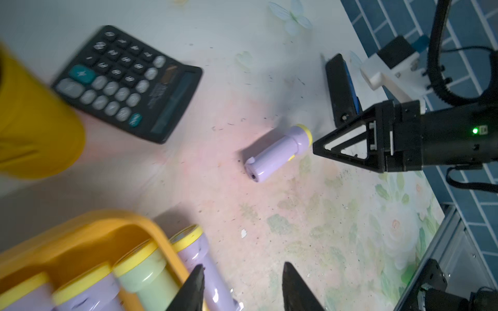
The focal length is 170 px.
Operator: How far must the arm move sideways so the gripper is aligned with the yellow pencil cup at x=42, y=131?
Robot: 16.7 cm to the left.
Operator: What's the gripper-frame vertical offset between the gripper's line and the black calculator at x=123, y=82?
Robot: 7.8 cm up.
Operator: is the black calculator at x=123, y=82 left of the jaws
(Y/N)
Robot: Y.
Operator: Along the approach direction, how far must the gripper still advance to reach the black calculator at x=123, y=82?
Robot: 17.4 cm.
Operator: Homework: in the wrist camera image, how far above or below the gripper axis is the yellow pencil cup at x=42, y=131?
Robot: 4.8 cm up.
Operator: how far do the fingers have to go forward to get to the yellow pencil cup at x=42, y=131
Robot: 7.9 cm.
